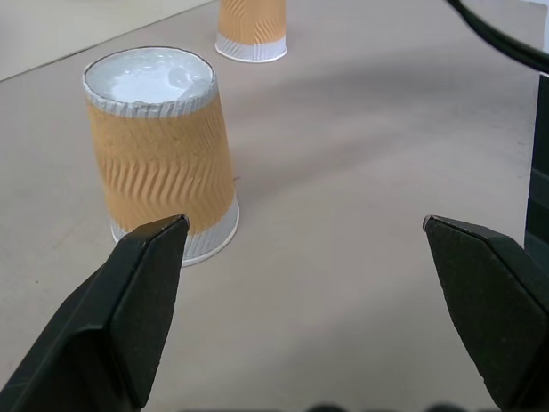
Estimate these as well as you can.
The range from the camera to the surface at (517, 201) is 23 cm.
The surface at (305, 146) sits 25 cm from the camera.
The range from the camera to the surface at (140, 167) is 15 cm.
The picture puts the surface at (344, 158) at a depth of 25 cm.
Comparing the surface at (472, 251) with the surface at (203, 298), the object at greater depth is the surface at (203, 298).
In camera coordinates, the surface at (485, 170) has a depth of 25 cm.
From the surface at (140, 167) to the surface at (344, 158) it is 15 cm.
